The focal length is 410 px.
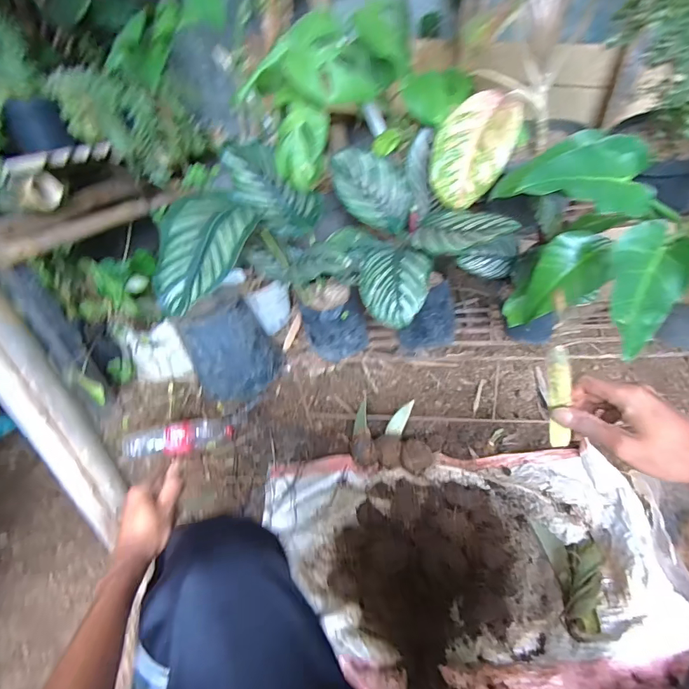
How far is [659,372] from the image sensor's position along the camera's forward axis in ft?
3.987

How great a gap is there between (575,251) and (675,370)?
0.812 meters

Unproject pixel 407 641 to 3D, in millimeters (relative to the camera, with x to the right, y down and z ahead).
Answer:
(111, 526, 719)

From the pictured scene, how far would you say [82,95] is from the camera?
3.659 ft

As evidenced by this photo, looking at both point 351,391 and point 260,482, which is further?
point 351,391

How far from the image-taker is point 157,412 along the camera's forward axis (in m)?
1.500

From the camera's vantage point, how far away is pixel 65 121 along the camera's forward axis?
1.095 metres

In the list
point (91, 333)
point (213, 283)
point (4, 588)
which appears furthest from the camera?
point (91, 333)

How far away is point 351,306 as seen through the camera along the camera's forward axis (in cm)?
92.1

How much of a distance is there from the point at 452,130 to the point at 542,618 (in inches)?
35.25

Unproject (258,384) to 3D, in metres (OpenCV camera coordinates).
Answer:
(-0.297, 0.137, 1.404)

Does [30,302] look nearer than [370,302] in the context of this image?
No

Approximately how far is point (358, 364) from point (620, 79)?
1102mm

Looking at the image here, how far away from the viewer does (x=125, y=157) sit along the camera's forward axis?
1273mm

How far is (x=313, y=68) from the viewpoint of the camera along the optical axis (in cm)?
61.7

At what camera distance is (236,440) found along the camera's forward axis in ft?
4.174

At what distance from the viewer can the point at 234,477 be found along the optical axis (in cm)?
114.1

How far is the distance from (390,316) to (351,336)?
228 mm

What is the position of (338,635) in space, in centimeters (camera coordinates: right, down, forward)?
(-1.1, 54.0, 75.3)

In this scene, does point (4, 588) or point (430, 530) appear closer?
point (430, 530)

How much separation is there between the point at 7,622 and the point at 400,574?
2.883 ft

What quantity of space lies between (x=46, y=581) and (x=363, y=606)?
794 millimetres

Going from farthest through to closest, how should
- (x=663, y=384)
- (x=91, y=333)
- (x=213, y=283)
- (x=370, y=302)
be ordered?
1. (x=91, y=333)
2. (x=663, y=384)
3. (x=370, y=302)
4. (x=213, y=283)
